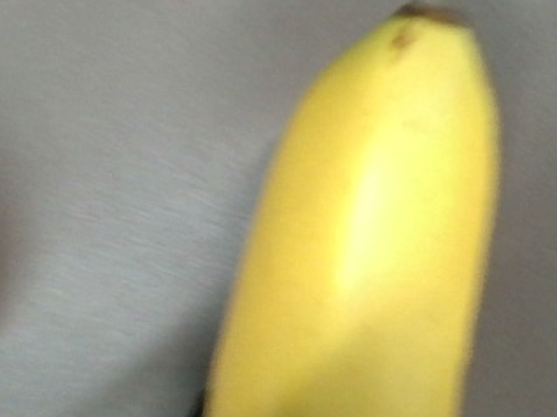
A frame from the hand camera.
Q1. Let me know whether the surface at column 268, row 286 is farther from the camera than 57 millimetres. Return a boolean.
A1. True

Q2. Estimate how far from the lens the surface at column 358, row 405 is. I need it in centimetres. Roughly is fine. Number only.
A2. 10

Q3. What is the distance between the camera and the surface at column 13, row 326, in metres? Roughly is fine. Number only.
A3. 0.17

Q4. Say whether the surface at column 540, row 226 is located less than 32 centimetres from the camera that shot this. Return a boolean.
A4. True

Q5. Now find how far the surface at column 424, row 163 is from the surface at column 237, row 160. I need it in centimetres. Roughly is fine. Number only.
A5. 6

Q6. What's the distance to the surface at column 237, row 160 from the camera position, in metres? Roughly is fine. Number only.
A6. 0.16

